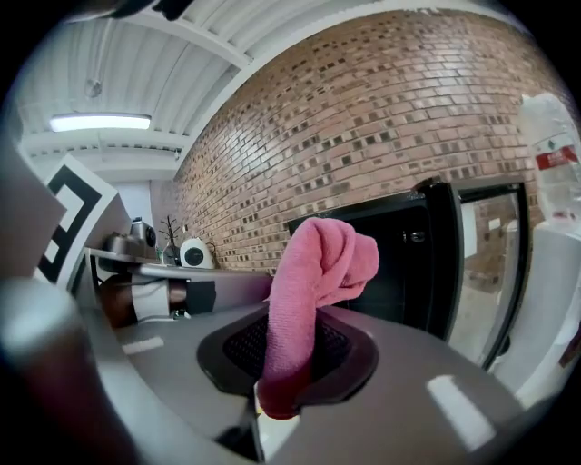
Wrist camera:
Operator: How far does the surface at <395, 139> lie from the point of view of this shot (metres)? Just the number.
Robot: 0.458
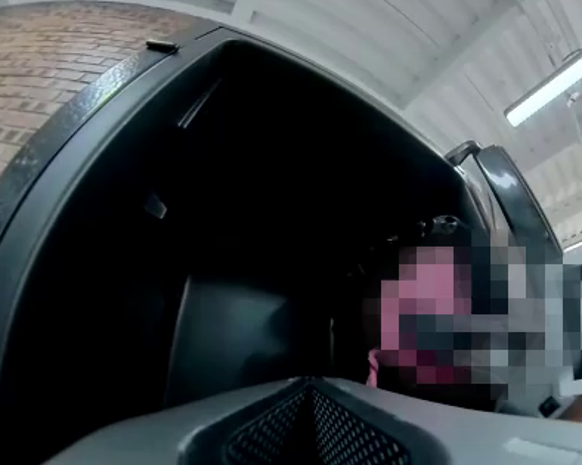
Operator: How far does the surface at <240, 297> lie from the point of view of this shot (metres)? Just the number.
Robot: 0.365
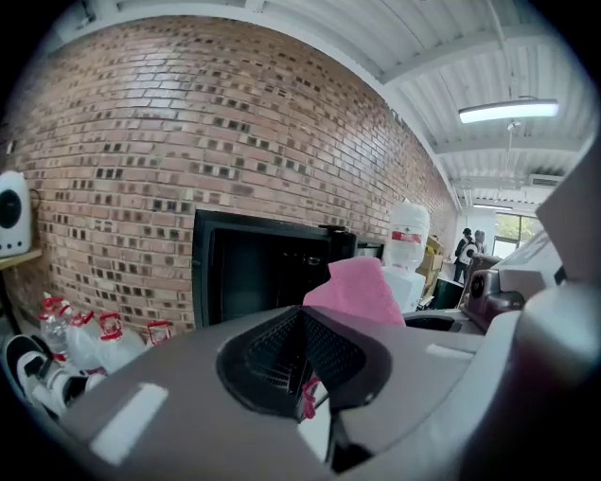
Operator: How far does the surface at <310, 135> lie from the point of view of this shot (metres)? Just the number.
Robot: 0.699
